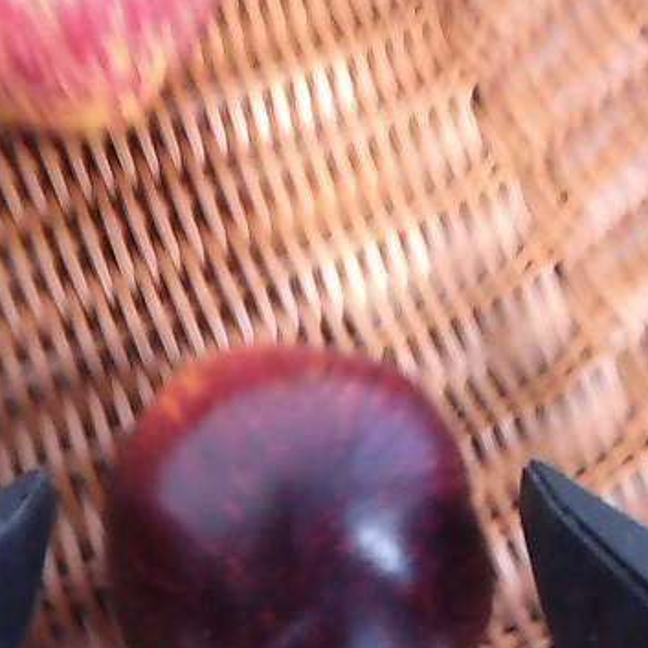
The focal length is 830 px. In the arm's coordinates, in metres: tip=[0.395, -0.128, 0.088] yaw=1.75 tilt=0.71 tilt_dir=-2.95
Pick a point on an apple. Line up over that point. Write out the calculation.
Apple: at (301, 568)
Going straight down, the gripper lands at: (295, 489)
Error right in the picture ~ 0.001 m
Error up in the picture ~ -0.011 m
Picture right, in the arm's axes = (cos(yaw), sin(yaw)) = (cos(1.75), sin(1.75)) = (-0.178, 0.984)
Picture up, in the arm's axes = (-sin(yaw), cos(yaw)) = (-0.984, -0.178)
Move = error right * picture right + error up * picture up = 0.001 * (-0.178, 0.984) + (-0.011) * (-0.984, -0.178) = (0.011, 0.003) m
Goal = tip + move = (0.395, -0.128) + (0.011, 0.003) = (0.406, -0.125) m
Length of the move = sqrt(0.011**2 + 0.003**2) = 0.011 m
Lined up before moving (within 0.02 m)? 0.011 < 0.02, so yes
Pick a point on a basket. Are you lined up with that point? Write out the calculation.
Basket: at (529, 155)
Going straight down, the gripper lands at: (295, 489)
Error right in the picture ~ 0.053 m
Error up in the picture ~ 0.077 m
Picture right, in the arm's axes = (cos(yaw), sin(yaw)) = (cos(1.75), sin(1.75)) = (-0.178, 0.984)
Picture up, in the arm's axes = (-sin(yaw), cos(yaw)) = (-0.984, -0.178)
Move = error right * picture right + error up * picture up = 0.053 * (-0.178, 0.984) + 0.077 * (-0.984, -0.178) = (-0.085, 0.038) m
Goal = tip + move = (0.395, -0.128) + (-0.085, 0.038) = (0.310, -0.090) m
Length of the move = sqrt((-0.085)**2 + 0.038**2) = 0.093 m
Lined up (within 0.02 m)? 0.093 >= 0.02, so no
